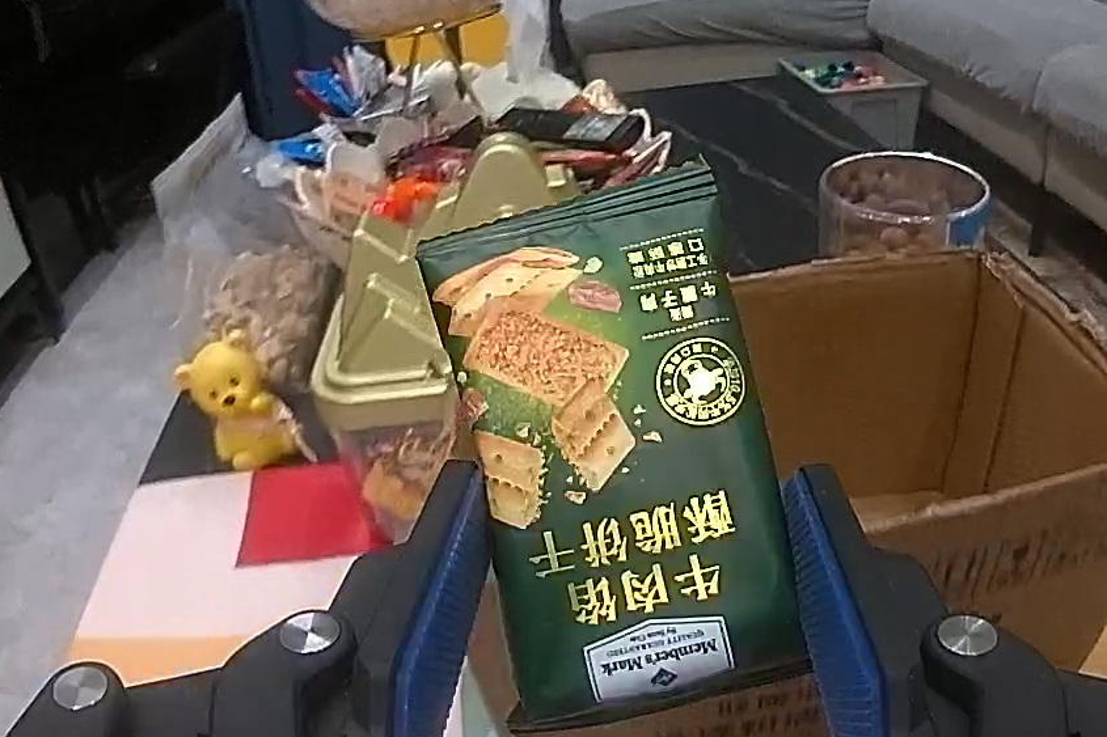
**In this wrist-camera shot, is the green cracker packet to the right or the left of the box near (998, 443)?**
left

**depth relative to the camera, the box near (998, 443) vs the green cracker packet: farther or closer?**
farther

**With respect to the box near (998, 443), does the green cracker packet appear down or up in the frame?**
up

**With an aperture of 0.1 meters, is the gripper too narrow for the green cracker packet? Reply YES or NO.**
NO

